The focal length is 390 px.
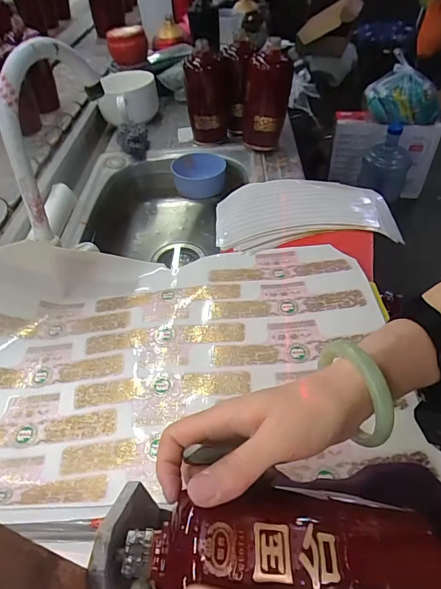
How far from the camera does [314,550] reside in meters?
0.21

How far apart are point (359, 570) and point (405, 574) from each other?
0.03 meters

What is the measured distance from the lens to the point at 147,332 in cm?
47.1

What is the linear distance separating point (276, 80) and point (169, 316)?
591 mm

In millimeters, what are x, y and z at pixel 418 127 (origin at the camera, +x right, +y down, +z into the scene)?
(949, -799, 1867)

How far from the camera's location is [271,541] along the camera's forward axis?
0.21m

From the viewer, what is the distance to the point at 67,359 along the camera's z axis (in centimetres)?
45.7

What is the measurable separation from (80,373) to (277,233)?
34.9cm

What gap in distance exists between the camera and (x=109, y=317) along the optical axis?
49.6cm

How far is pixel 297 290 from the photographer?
1.635 feet

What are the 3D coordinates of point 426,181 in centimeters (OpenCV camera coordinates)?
(112.3, -61.3, 211.7)

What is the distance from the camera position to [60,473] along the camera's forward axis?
1.213 ft

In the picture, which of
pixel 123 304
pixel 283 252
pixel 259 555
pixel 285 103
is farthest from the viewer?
pixel 285 103

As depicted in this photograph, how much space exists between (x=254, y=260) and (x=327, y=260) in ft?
0.33

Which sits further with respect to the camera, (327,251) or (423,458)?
(327,251)

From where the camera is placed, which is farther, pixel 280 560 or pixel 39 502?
pixel 39 502

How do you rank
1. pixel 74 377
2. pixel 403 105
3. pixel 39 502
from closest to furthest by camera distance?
pixel 39 502
pixel 74 377
pixel 403 105

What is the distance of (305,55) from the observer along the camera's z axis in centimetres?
237.4

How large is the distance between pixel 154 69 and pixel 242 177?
0.52 m

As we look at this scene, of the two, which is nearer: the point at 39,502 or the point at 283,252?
the point at 39,502

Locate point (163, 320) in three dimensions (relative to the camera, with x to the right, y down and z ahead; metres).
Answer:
(-0.071, 0.032, 0.483)

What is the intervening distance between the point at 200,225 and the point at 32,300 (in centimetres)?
37.5

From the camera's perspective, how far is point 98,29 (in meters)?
1.36
